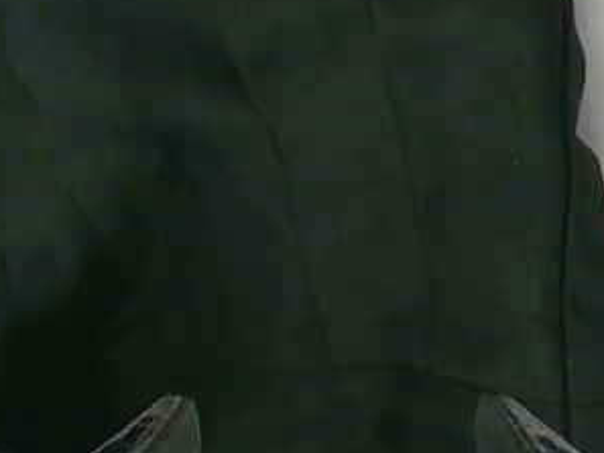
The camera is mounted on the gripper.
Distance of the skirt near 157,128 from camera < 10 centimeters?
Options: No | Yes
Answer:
No
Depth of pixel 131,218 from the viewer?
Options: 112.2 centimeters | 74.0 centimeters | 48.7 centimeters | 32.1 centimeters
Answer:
32.1 centimeters
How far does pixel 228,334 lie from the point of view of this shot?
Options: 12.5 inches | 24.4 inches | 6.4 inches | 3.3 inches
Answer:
12.5 inches
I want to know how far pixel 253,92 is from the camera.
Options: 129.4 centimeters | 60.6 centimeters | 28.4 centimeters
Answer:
28.4 centimeters
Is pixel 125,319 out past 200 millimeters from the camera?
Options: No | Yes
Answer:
Yes
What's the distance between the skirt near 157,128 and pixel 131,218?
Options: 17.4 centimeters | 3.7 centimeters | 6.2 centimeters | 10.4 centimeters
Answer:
3.7 centimeters
